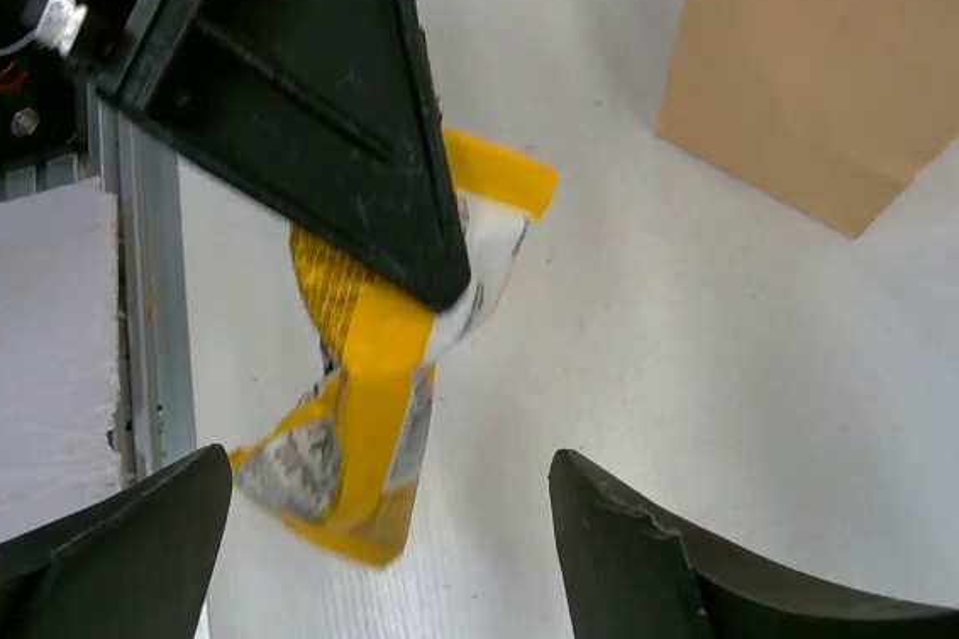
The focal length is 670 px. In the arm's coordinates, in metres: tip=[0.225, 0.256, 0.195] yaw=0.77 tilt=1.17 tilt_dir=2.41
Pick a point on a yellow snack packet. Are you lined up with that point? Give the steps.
Yellow snack packet: pixel (336, 473)
Going straight down, the gripper lands at: (463, 526)
Offset right in the picture ≈ -0.021 m
Offset up in the picture ≈ 0.002 m
Picture right, in the arm's axes = (cos(yaw), sin(yaw)) = (cos(0.77), sin(0.77)) = (0.718, 0.696)
Picture up, in the arm's axes = (-sin(yaw), cos(yaw)) = (-0.696, 0.718)
Move = offset right · picture right + offset up · picture up = -0.021 · (0.718, 0.696) + 0.002 · (-0.696, 0.718) = (-0.016, -0.013) m
Target = tip + move = (0.225, 0.256) + (-0.016, -0.013) = (0.209, 0.243) m
Distance to move = √((-0.016)² + (-0.013)²) = 0.021 m
Lined up (within 0.02 m)? 0.021 ≥ 0.02, so no
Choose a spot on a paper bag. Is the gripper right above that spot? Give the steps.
Paper bag: pixel (814, 83)
Going straight down, the gripper lands at: (463, 526)
Offset right in the picture ≈ 0.147 m
Offset up in the picture ≈ 0.161 m
Picture right, in the arm's axes = (cos(yaw), sin(yaw)) = (cos(0.77), sin(0.77)) = (0.718, 0.696)
Picture up, in the arm's axes = (-sin(yaw), cos(yaw)) = (-0.696, 0.718)
Move = offset right · picture right + offset up · picture up = 0.147 · (0.718, 0.696) + 0.161 · (-0.696, 0.718) = (-0.007, 0.218) m
Target = tip + move = (0.225, 0.256) + (-0.007, 0.218) = (0.218, 0.474) m
Distance to move = √((-0.007)² + 0.218²) = 0.218 m
Lined up (within 0.02 m)? 0.218 ≥ 0.02, so no
